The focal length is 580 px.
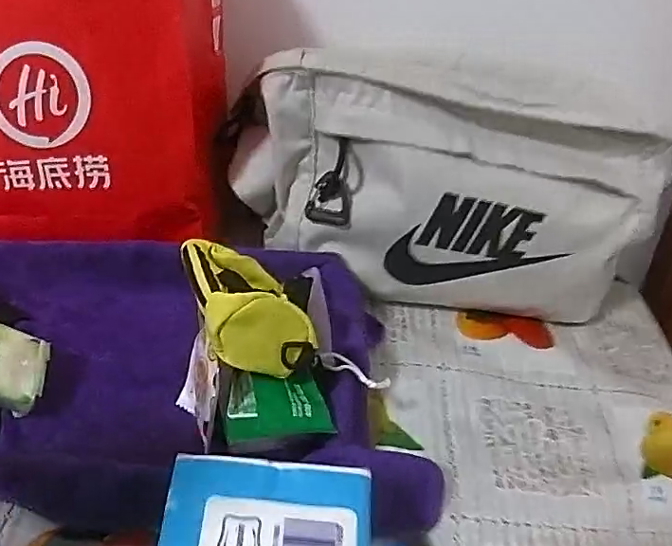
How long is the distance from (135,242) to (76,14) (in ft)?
0.584

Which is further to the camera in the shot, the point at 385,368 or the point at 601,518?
the point at 385,368

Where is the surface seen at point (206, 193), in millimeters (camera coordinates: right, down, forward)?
(-96, -61, 436)

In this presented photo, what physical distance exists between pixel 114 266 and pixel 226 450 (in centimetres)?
20.5

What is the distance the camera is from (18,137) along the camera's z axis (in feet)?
1.269

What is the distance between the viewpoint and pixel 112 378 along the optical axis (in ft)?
1.148

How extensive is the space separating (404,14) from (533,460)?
367 millimetres

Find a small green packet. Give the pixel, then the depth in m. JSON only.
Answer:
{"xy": [278, 411], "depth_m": 0.287}

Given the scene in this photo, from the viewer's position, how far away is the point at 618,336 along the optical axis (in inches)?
18.39

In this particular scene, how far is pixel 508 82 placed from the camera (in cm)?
44.3

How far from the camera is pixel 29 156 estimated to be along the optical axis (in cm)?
39.6

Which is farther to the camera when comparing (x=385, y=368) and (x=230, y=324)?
(x=385, y=368)

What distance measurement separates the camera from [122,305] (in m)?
0.411

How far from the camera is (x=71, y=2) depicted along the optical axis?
0.337m

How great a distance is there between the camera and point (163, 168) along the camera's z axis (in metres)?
0.408

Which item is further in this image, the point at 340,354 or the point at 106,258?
the point at 106,258

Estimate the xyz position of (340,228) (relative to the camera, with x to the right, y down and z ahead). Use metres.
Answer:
(0.004, -0.032, 0.421)

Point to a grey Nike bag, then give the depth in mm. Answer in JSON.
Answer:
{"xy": [463, 211], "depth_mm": 409}

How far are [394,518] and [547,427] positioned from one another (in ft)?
0.467
